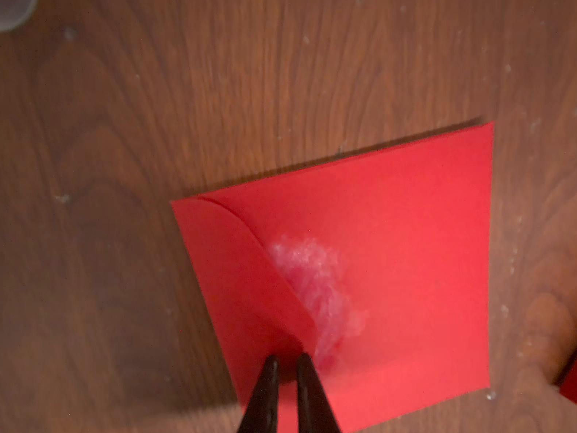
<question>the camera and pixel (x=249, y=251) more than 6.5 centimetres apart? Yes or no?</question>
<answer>yes</answer>
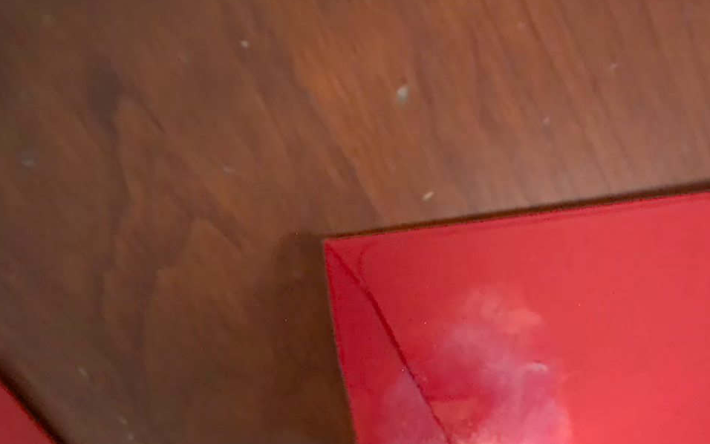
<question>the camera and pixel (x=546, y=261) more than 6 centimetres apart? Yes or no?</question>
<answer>yes</answer>
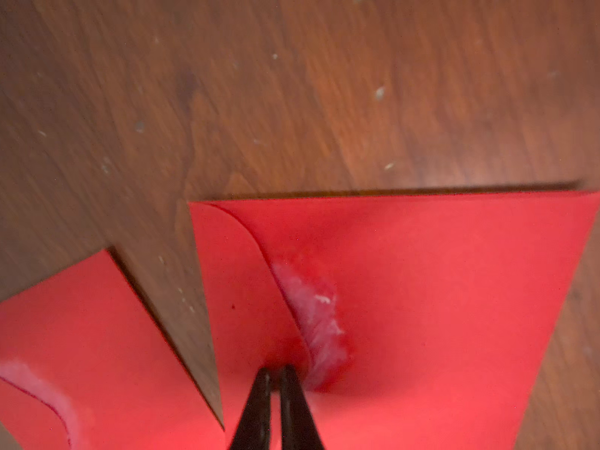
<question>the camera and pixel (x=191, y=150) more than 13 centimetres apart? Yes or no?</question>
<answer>no</answer>
